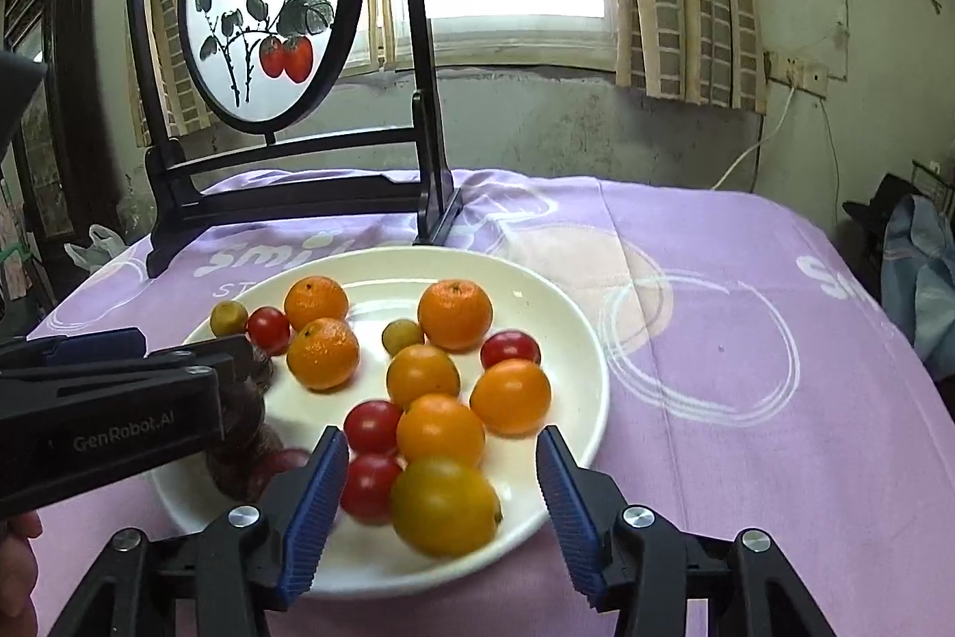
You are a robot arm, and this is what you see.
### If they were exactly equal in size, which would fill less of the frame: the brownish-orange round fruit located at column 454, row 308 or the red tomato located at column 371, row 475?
the brownish-orange round fruit

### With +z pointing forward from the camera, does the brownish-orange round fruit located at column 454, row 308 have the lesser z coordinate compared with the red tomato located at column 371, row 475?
no

